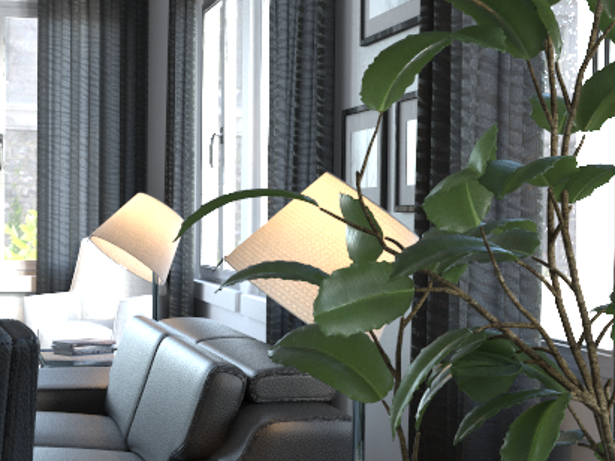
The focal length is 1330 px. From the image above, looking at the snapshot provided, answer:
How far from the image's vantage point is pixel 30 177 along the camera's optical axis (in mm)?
7249

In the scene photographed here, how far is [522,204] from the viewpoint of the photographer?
2625mm

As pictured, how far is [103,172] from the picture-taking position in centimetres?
718

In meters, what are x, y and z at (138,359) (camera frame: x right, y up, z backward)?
(-0.48, -0.37, -3.76)

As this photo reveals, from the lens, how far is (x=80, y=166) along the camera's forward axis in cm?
720

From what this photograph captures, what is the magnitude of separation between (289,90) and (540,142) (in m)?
1.94

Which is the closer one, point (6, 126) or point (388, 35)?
point (388, 35)

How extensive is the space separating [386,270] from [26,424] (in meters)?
0.56

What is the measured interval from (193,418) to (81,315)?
4312 millimetres

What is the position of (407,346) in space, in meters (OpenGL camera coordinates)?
(0.28, -0.32, -3.65)

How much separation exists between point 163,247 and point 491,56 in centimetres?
224

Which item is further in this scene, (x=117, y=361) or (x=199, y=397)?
(x=117, y=361)

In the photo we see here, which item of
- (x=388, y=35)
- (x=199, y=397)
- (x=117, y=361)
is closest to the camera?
(x=199, y=397)

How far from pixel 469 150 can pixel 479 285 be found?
1.07 feet

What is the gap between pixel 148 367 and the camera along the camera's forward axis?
3573mm

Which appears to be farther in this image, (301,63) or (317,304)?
(301,63)

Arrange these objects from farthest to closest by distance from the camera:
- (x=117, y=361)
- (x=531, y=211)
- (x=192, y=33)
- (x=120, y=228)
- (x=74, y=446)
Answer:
(x=192, y=33) > (x=120, y=228) > (x=117, y=361) > (x=74, y=446) > (x=531, y=211)

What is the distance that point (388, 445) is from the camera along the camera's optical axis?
3806 millimetres

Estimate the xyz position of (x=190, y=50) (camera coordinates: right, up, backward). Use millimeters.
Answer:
(-574, 887, -6544)

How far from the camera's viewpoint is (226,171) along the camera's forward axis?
640 centimetres

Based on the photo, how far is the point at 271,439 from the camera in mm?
2667

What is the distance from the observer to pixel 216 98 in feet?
22.2

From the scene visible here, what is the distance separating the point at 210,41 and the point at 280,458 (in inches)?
178
